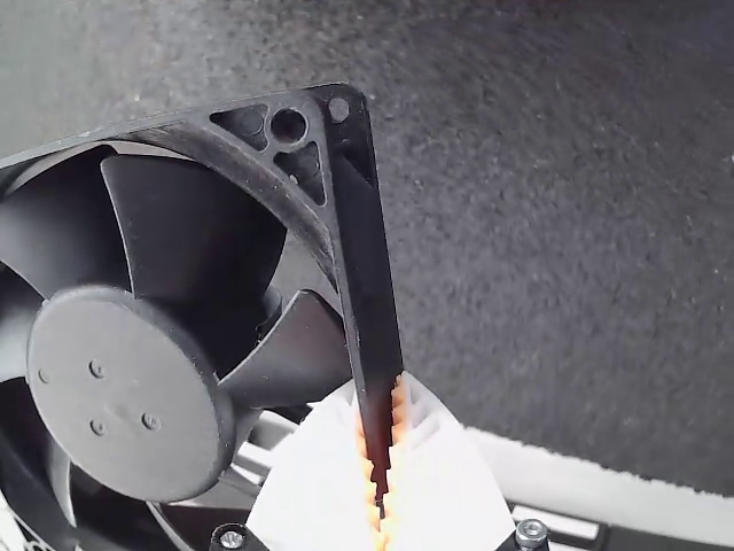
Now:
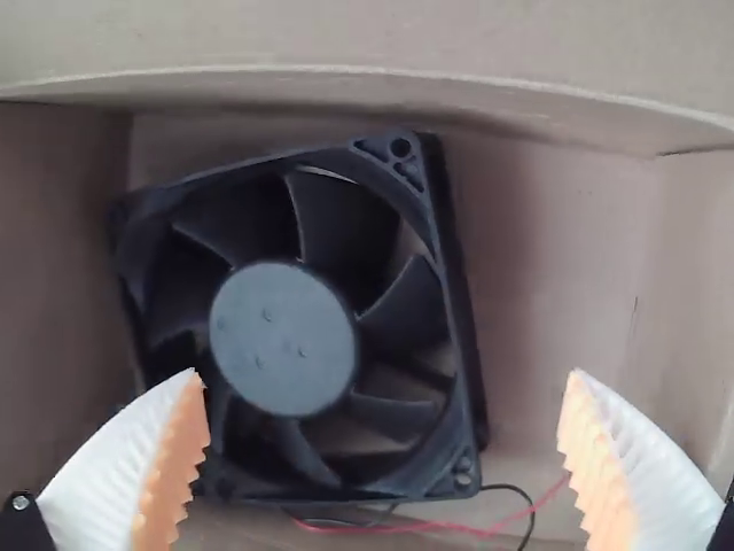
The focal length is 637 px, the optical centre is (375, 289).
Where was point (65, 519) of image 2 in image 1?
out of view
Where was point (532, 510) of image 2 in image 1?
out of view
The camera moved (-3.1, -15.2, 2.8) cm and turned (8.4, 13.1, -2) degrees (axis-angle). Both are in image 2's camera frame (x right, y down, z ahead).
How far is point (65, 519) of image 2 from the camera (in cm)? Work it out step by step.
Match in image 1: out of view, so can't triangulate
Estimated depth ≈ 8.8 cm
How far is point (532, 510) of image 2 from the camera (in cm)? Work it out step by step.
Match in image 1: out of view, so can't triangulate
Estimated depth ≈ 18.0 cm
